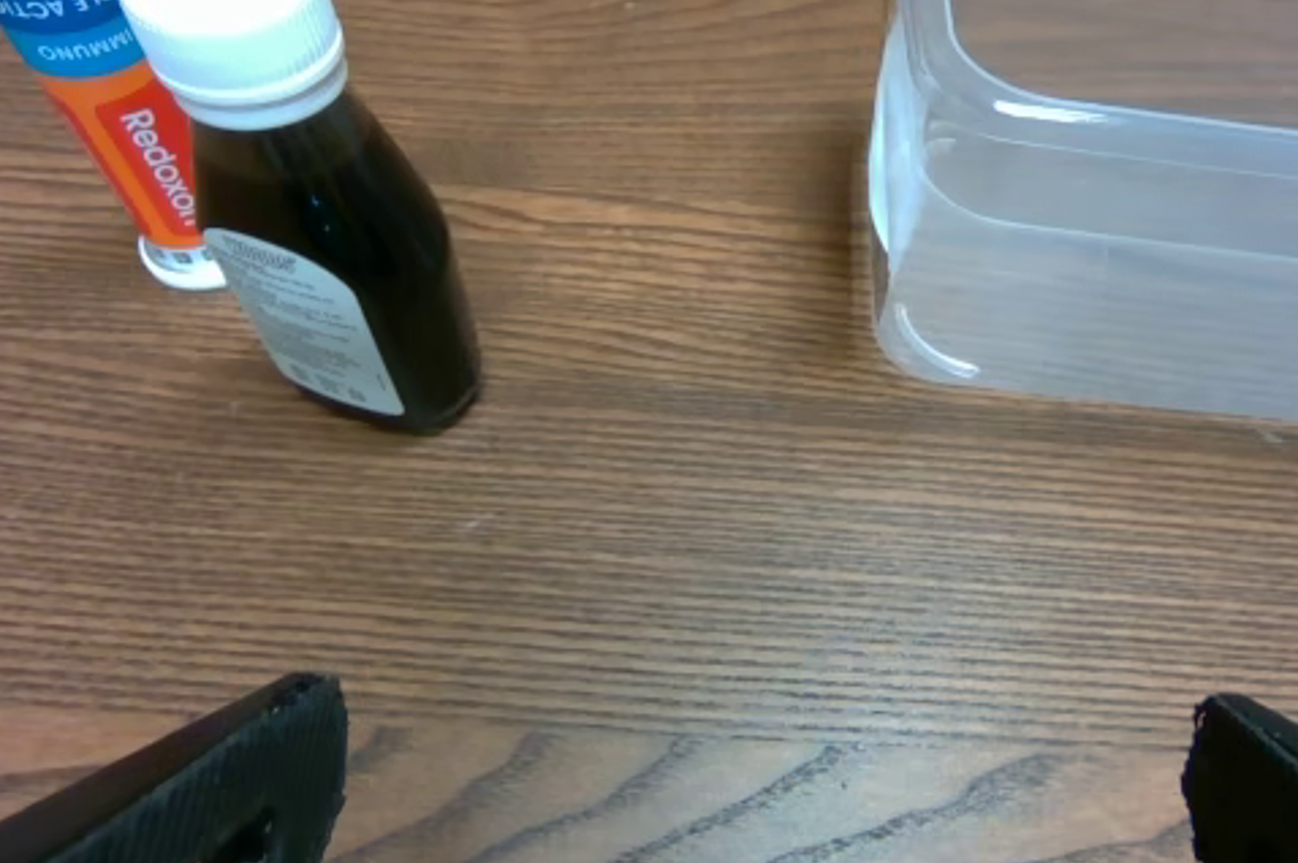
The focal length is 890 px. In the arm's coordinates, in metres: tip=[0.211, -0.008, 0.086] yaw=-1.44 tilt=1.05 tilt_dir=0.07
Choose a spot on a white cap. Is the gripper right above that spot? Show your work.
White cap: pixel (234, 23)
Spot straight below the gripper: (706, 856)
Offset right in the image ≈ -0.083 m
Offset up in the image ≈ 0.102 m
Image right, in the arm's axes = (cos(yaw), sin(yaw)) = (cos(-1.44), sin(-1.44)) = (0.130, -0.991)
Image up, in the arm's axes = (-sin(yaw), cos(yaw)) = (0.991, 0.130)
Move = offset right × image right + offset up × image up = -0.083 × (0.130, -0.991) + 0.102 × (0.991, 0.130) = (0.090, 0.096) m
New position = tip + move = (0.211, -0.008) + (0.090, 0.096) = (0.301, 0.088) m
Distance to move = √(0.090² + 0.096²) = 0.132 m
Lined up (within 0.02 m)? 0.132 ≥ 0.02, so no
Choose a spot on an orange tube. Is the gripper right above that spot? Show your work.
Orange tube: pixel (99, 88)
Spot straight below the gripper: (706, 856)
Offset right in the image ≈ -0.143 m
Offset up in the image ≈ 0.141 m
Image right, in the arm's axes = (cos(yaw), sin(yaw)) = (cos(-1.44), sin(-1.44)) = (0.130, -0.991)
Image up, in the arm's axes = (-sin(yaw), cos(yaw)) = (0.991, 0.130)
Move = offset right × image right + offset up × image up = -0.143 × (0.130, -0.991) + 0.141 × (0.991, 0.130) = (0.121, 0.160) m
New position = tip + move = (0.211, -0.008) + (0.121, 0.160) = (0.332, 0.152) m
Distance to move = √(0.121² + 0.160²) = 0.201 m
Lined up (within 0.02 m)? 0.201 ≥ 0.02, so no
